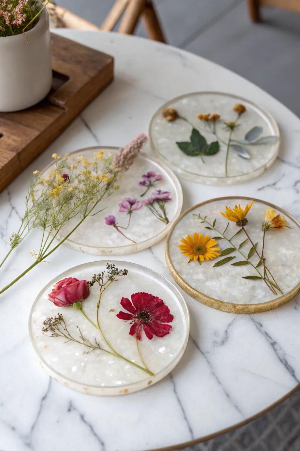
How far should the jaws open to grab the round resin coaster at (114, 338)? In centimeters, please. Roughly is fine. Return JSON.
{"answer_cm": 10}
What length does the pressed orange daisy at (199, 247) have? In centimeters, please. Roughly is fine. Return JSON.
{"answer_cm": 3}
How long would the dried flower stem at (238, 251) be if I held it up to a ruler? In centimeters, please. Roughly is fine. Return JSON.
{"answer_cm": 8}
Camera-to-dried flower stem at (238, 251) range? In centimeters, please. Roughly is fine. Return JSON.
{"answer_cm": 50}
